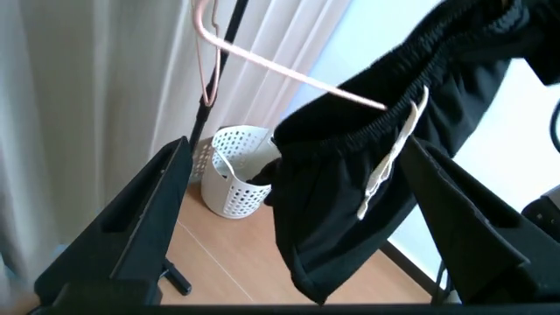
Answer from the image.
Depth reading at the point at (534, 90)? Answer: It's 110.7 cm away.
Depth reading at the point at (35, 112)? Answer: It's 67.5 cm away.
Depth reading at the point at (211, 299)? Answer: It's 113.8 cm away.
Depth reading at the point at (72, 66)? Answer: It's 62.7 cm away.
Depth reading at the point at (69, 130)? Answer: It's 73.1 cm away.
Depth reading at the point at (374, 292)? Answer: It's 150.5 cm away.
